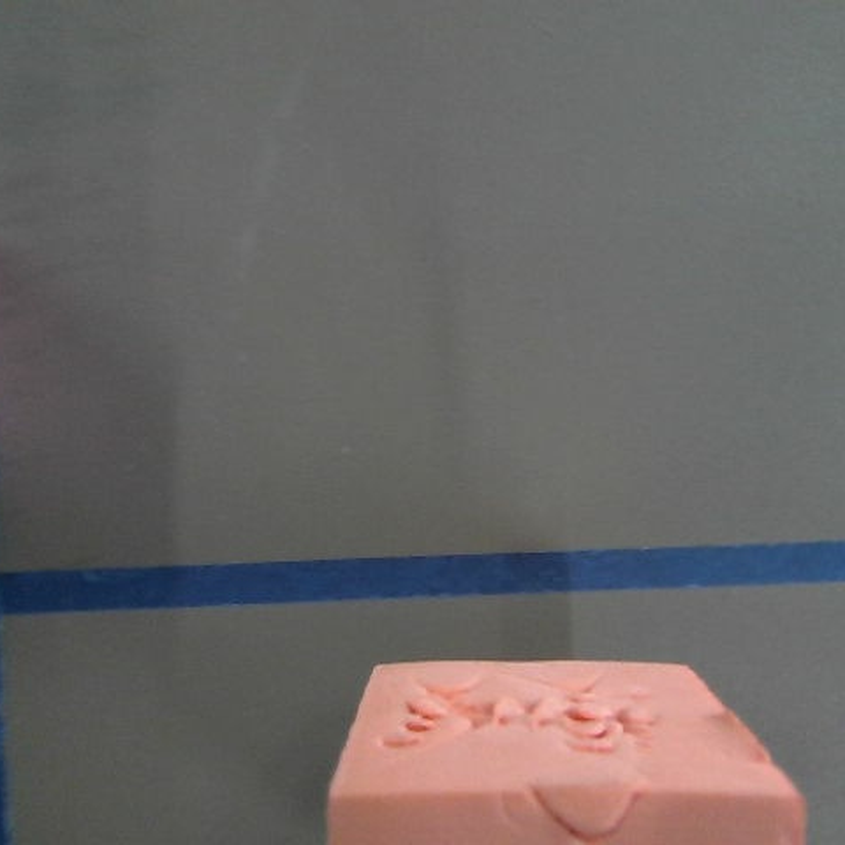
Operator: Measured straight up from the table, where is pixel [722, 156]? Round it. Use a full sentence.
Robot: Pixel [722, 156] is 0 inches above the table.
